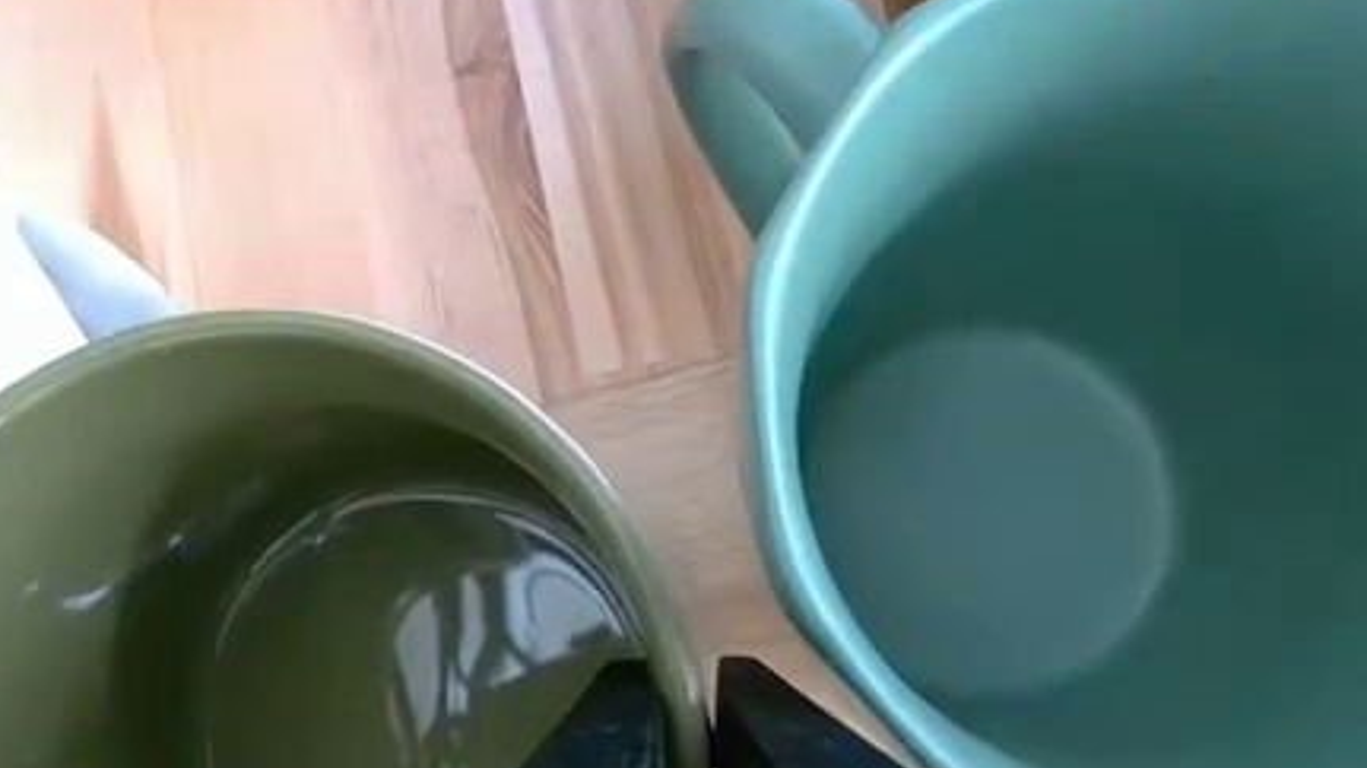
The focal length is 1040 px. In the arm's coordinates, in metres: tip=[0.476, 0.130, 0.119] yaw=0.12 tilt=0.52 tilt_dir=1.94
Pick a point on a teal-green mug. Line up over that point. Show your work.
Teal-green mug: pixel (1143, 433)
Going straight down, the gripper lands at: (717, 694)
Error right in the picture ≈ 0.073 m
Error up in the picture ≈ 0.044 m
Picture right, in the arm's axes = (cos(yaw), sin(yaw)) = (cos(0.12), sin(0.12)) = (0.993, 0.120)
Picture up, in the arm's axes = (-sin(yaw), cos(yaw)) = (-0.120, 0.993)
Move = error right × picture right + error up × picture up = 0.073 × (0.993, 0.120) + 0.044 × (-0.120, 0.993) = (0.067, 0.052) m
New position = tip + move = (0.476, 0.130) + (0.067, 0.052) = (0.543, 0.182) m
Distance to move = √(0.067² + 0.052²) = 0.085 m
Lined up already (within 0.02 m)? 0.085 ≥ 0.02, so no
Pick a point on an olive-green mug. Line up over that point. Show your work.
Olive-green mug: pixel (195, 687)
Going straight down, the gripper lands at: (717, 694)
Error right in the picture ≈ -0.079 m
Error up in the picture ≈ 0.002 m
Picture right, in the arm's axes = (cos(yaw), sin(yaw)) = (cos(0.12), sin(0.12)) = (0.993, 0.120)
Picture up, in the arm's axes = (-sin(yaw), cos(yaw)) = (-0.120, 0.993)
Move = error right × picture right + error up × picture up = -0.079 × (0.993, 0.120) + 0.002 × (-0.120, 0.993) = (-0.079, -0.007) m
New position = tip + move = (0.476, 0.130) + (-0.079, -0.007) = (0.397, 0.123) m
Distance to move = √((-0.079)² + (-0.007)²) = 0.079 m
Lined up already (within 0.02 m)? 0.079 ≥ 0.02, so no
